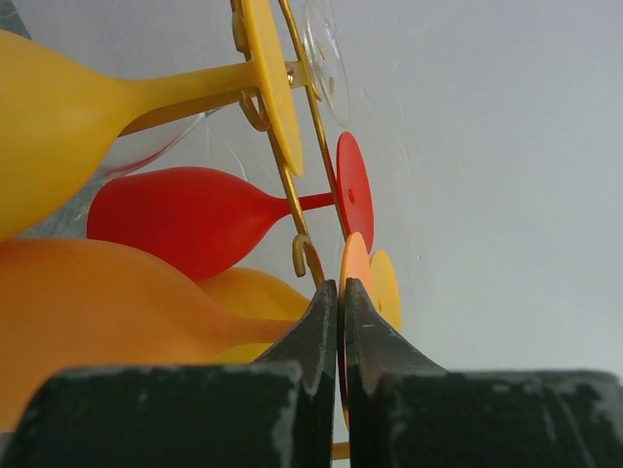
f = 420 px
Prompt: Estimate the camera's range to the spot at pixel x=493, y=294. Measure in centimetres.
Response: 58.1 centimetres.

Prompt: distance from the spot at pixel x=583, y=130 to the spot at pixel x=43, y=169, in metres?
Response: 0.541 metres.

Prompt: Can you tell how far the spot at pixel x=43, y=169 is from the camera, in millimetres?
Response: 164 millimetres.

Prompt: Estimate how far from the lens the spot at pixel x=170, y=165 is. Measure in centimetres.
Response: 58.4 centimetres.

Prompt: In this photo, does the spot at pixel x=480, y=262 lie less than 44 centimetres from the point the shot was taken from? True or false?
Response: False.

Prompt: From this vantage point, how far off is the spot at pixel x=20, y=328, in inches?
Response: 6.5 inches.

